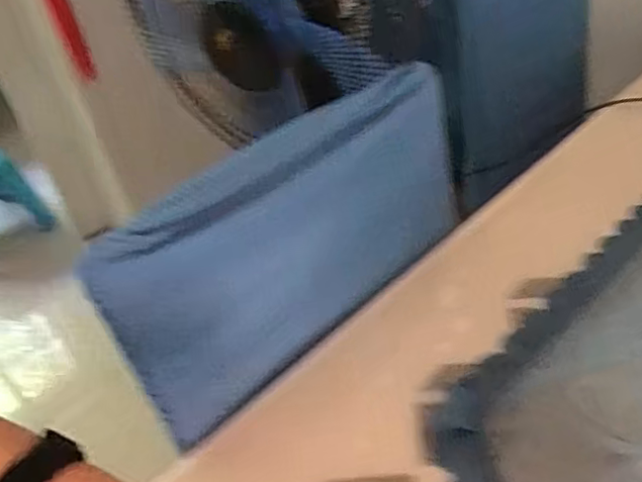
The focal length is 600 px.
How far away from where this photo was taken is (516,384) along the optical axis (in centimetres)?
51.7

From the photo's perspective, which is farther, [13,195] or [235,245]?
[13,195]

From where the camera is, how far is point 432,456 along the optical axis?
1.703 feet

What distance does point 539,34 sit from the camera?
3.242 ft

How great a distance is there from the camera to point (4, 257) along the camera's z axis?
1927 millimetres

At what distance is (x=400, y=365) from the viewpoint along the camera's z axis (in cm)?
58.9

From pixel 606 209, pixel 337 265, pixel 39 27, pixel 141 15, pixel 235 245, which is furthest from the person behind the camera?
pixel 39 27

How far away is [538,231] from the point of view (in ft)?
2.264

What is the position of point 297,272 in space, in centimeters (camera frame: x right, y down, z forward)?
(-1.8, 2.8, 58.9)

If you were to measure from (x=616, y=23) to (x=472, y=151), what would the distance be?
35.6 cm

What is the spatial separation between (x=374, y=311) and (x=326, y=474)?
176mm

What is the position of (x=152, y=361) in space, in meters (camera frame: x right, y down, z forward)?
(-0.129, 0.094, 0.513)

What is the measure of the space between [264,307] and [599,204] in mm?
427

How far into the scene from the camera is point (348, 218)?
0.599 meters

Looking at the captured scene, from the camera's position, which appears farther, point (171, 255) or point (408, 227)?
point (408, 227)

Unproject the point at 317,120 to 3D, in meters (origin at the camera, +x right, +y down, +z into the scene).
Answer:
(0.000, -0.114, 0.569)

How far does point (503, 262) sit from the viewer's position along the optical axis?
67.0cm

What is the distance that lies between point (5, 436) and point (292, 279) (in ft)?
0.930

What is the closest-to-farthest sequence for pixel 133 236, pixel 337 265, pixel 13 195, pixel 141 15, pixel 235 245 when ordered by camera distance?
pixel 133 236, pixel 235 245, pixel 337 265, pixel 141 15, pixel 13 195

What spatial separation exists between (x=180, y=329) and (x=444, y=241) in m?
0.323

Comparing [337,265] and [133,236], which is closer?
[133,236]

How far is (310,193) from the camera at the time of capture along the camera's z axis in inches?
21.41

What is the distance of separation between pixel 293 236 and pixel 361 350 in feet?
0.446
